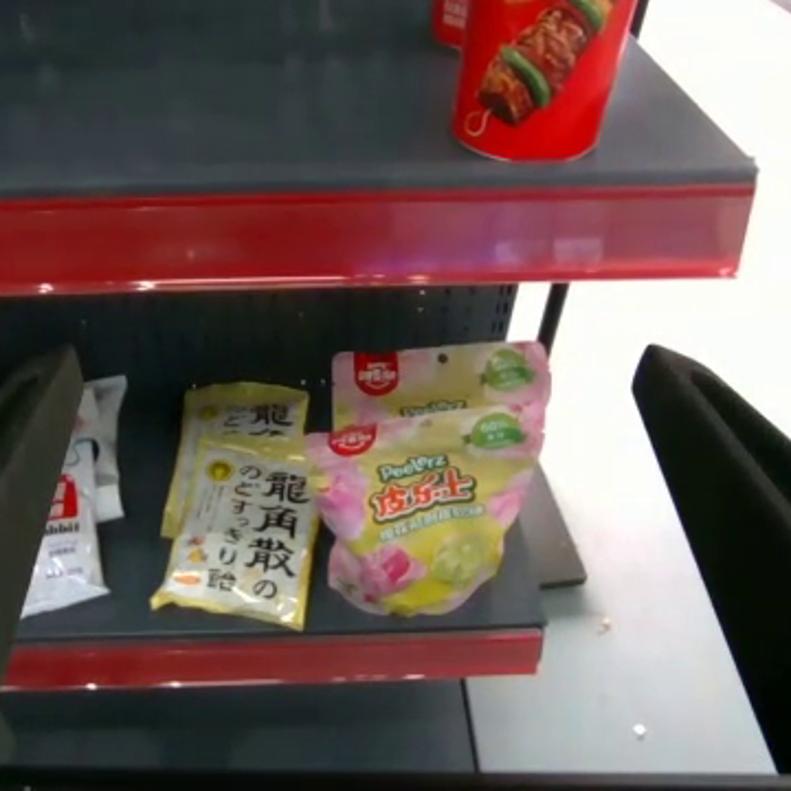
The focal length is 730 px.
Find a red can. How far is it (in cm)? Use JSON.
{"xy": [543, 47], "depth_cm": 27.5}
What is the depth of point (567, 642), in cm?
110.0
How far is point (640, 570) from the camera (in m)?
1.176
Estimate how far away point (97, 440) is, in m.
0.707
